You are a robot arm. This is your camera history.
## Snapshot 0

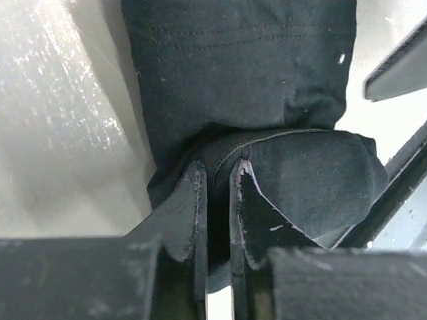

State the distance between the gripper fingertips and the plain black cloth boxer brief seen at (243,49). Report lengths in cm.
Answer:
Roughly 4.6 cm.
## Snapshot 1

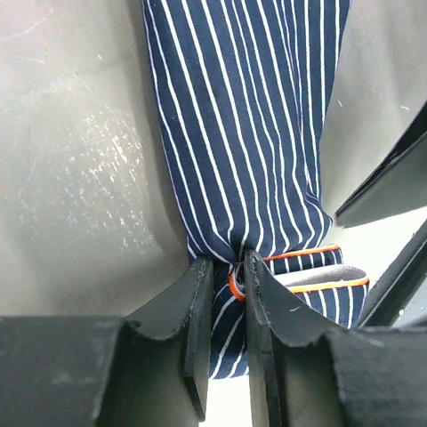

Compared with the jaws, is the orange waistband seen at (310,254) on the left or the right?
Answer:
Right.
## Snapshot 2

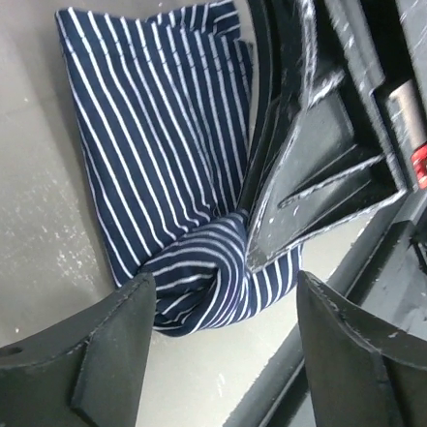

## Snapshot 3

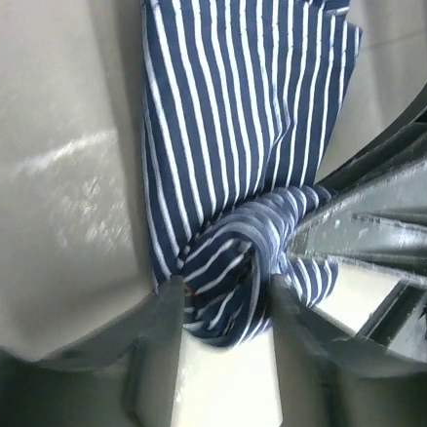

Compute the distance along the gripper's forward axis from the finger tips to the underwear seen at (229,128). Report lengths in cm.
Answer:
Roughly 4.6 cm.
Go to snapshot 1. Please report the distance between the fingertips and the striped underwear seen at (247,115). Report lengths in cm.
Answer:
Roughly 6.0 cm.
